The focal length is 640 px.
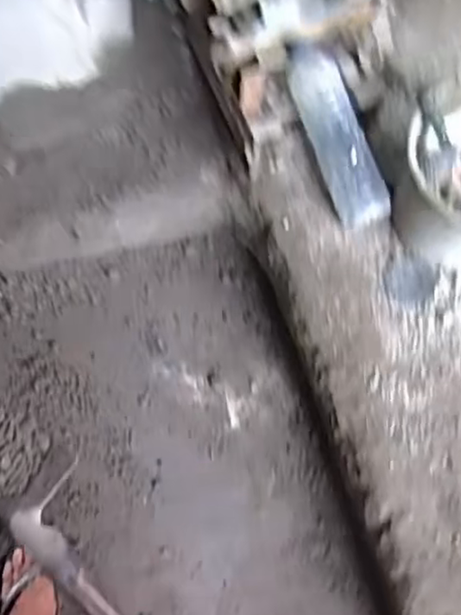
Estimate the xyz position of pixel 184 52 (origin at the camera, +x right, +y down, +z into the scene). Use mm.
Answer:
(-88, -455, 1200)

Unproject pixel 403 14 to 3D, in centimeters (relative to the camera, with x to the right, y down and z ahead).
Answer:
(31.8, -54.2, 129.1)

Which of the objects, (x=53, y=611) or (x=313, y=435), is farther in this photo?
(x=313, y=435)

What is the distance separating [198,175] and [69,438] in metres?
0.536

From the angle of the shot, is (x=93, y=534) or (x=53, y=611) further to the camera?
(x=93, y=534)

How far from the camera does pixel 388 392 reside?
3.319 feet

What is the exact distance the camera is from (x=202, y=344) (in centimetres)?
122.1

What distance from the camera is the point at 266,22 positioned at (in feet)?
3.232

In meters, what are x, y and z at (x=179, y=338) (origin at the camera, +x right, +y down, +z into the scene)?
(-0.099, 0.062, 1.223)

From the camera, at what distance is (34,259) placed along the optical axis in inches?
47.43

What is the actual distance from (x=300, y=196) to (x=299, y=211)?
24 mm

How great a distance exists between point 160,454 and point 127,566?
205mm

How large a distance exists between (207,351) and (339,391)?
28.9 centimetres

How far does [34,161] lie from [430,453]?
0.831 metres

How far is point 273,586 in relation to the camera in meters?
1.077

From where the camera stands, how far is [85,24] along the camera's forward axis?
1094 millimetres

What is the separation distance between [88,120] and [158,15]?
21.2 cm

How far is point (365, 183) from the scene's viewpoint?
106.8 centimetres

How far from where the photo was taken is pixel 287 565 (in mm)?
1090

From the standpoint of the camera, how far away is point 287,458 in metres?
1.151

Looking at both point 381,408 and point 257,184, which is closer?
point 381,408
